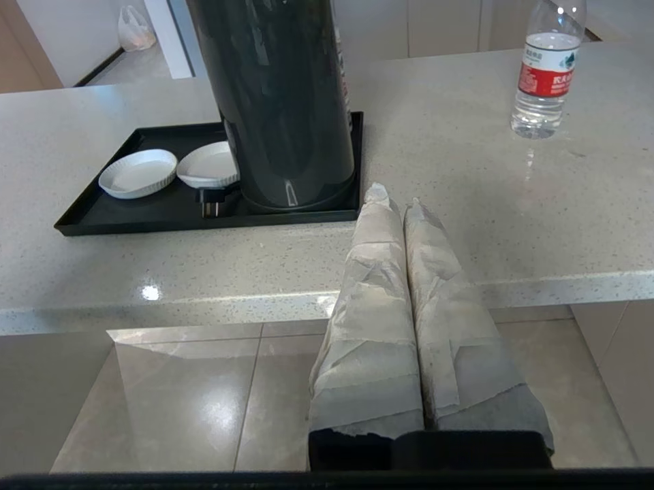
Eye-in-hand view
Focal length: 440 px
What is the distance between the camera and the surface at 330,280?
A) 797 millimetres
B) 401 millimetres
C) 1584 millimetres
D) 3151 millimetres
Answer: B
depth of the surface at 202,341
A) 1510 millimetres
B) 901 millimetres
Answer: A
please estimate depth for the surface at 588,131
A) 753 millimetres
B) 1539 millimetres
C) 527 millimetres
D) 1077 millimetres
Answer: C
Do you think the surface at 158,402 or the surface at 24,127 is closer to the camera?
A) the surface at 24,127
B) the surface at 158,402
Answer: A
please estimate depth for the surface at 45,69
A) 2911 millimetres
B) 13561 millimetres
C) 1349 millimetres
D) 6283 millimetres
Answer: A
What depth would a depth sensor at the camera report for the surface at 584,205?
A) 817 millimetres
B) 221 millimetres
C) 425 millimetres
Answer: C
